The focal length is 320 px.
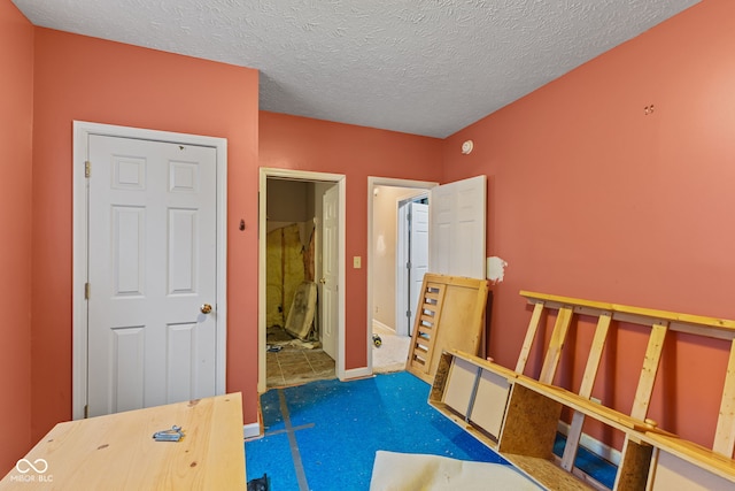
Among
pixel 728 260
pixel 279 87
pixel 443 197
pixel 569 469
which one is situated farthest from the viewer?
pixel 443 197

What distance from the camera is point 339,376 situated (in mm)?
3328

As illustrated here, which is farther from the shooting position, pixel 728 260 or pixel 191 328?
pixel 191 328

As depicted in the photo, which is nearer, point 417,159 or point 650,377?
point 650,377

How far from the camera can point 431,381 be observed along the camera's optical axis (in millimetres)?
3092

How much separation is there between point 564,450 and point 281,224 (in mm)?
4490

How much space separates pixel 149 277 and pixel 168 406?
108cm

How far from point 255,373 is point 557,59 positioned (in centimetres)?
308

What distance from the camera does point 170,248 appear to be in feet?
6.97

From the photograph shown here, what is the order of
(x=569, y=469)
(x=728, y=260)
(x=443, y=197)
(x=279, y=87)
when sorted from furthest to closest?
(x=443, y=197) → (x=279, y=87) → (x=569, y=469) → (x=728, y=260)

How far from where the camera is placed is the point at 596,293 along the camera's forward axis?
217 centimetres

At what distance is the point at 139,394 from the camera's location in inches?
80.9

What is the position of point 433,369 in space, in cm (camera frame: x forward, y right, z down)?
(320, 66, 124)

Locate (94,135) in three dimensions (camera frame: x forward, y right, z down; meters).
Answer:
(1.97, -1.69, -0.68)

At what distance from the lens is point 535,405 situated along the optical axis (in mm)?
2043

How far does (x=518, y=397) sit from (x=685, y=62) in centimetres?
212

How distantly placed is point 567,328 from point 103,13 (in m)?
3.44

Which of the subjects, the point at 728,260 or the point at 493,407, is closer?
the point at 728,260

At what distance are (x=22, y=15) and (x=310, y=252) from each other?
3.61 metres

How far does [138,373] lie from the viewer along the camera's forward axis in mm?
2055

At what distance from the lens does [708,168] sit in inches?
65.6

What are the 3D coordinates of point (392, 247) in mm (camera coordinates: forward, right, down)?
(5156, 400, 37)

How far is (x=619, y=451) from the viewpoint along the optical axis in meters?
2.02
